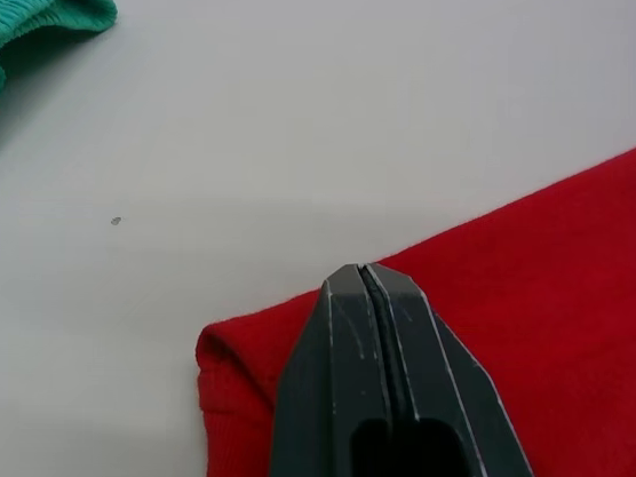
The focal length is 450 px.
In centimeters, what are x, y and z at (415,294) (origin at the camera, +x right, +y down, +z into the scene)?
(1.6, 0.9, 7.4)

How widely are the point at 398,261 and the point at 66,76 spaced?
0.520 feet

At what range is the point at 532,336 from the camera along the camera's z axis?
90 mm

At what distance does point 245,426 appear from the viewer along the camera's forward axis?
0.082 metres

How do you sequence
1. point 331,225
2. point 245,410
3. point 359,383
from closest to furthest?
point 359,383 → point 245,410 → point 331,225

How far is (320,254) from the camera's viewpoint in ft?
0.368

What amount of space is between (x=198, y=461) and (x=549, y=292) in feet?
0.266

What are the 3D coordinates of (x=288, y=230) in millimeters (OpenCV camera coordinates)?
(-8, -2, 119)

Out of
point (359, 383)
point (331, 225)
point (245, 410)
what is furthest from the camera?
point (331, 225)

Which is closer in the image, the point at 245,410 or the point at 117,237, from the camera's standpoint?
the point at 245,410

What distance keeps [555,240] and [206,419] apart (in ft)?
0.280

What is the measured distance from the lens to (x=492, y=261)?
0.101 m

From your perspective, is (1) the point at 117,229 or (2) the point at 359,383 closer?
(2) the point at 359,383

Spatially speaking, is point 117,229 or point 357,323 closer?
point 357,323

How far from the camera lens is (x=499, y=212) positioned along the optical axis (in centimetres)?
10.9

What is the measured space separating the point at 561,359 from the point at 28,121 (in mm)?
189

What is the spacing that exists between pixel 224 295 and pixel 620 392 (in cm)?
8.4

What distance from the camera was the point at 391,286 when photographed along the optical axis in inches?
3.01

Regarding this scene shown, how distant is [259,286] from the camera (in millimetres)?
110

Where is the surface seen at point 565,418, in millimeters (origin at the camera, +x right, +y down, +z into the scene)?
(43, 31, 77)

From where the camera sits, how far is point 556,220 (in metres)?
0.106

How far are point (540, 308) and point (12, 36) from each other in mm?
188

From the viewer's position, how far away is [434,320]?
69 millimetres
